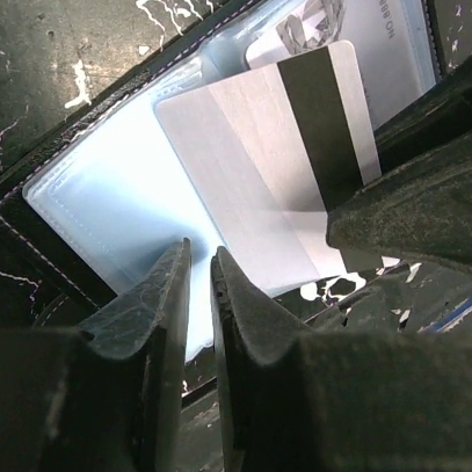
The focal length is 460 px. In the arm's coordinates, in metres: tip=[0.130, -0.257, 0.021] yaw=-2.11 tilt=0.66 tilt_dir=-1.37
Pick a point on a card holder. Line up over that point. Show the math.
Card holder: pixel (208, 55)
Going straight down, the gripper lands at: (195, 251)
Gap right in the image ≈ 0.005 m
Gap up in the image ≈ 0.061 m
Image right, in the arm's axes = (cos(yaw), sin(yaw)) = (cos(-2.11), sin(-2.11)) = (-0.513, -0.858)
Image up, in the arm's axes = (-sin(yaw), cos(yaw)) = (0.858, -0.513)
Move = gap right · image right + gap up · image up = 0.005 · (-0.513, -0.858) + 0.061 · (0.858, -0.513) = (0.050, -0.036) m
Goal = tip + move = (0.130, -0.257) + (0.050, -0.036) = (0.180, -0.293) m
Length of the move = √(0.050² + (-0.036)²) = 0.062 m
Lined up before moving (within 0.02 m)? 0.062 ≥ 0.02, so no
